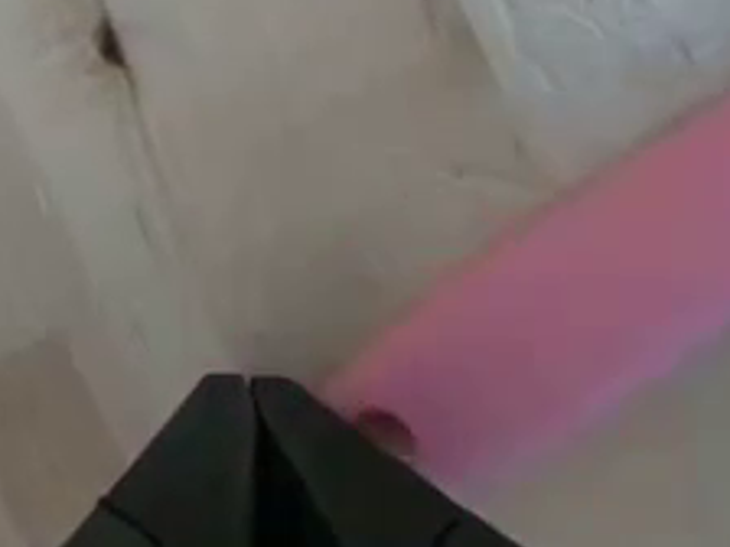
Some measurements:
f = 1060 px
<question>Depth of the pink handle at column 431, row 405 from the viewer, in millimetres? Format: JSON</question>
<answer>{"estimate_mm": 107}</answer>
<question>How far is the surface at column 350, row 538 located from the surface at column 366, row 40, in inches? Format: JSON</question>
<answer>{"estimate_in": 2}</answer>
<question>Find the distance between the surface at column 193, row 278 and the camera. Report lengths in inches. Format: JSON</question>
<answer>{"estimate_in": 4}</answer>
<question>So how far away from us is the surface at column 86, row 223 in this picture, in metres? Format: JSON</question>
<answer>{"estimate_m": 0.11}</answer>
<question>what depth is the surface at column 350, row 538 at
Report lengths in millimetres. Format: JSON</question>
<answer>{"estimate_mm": 70}</answer>
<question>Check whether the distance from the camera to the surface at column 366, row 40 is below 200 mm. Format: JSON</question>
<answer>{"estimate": true}</answer>
